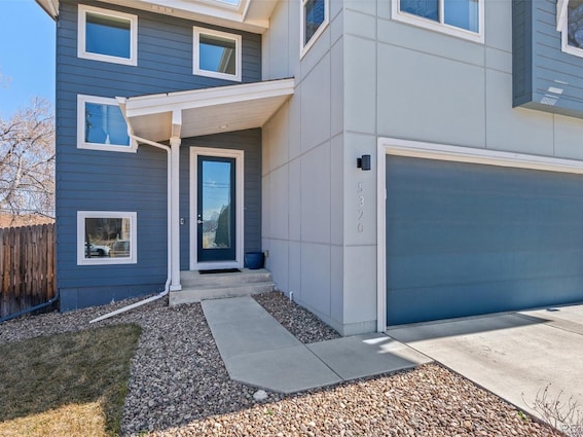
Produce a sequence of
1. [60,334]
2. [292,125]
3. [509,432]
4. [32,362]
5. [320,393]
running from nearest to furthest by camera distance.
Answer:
[509,432], [320,393], [32,362], [60,334], [292,125]

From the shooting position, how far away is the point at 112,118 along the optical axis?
677 cm

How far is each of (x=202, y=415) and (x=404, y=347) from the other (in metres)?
2.36

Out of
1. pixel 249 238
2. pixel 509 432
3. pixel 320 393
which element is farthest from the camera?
pixel 249 238

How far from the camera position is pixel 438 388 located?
9.54 feet

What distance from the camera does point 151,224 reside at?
6.95 m

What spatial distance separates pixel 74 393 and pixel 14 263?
188 inches

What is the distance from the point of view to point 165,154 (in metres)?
7.05

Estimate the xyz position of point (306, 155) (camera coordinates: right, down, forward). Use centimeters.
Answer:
(25, -101, 537)

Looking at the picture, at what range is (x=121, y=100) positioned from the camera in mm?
4969

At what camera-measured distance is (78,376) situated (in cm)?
341

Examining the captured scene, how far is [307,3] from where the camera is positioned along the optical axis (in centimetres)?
555

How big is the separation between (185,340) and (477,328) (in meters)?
3.84

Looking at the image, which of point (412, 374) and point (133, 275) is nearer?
point (412, 374)

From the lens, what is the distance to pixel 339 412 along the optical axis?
2.57 meters

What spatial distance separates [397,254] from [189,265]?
4406 mm

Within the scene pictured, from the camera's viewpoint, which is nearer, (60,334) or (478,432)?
(478,432)

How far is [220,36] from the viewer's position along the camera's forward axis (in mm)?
7513

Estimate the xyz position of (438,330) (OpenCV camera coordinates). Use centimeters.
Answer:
(195, 148, 440)

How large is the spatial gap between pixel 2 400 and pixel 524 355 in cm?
511

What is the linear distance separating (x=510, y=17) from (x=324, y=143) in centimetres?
377

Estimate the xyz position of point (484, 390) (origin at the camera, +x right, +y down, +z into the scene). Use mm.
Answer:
(1668, 1481, 2858)

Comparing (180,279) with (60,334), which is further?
(180,279)
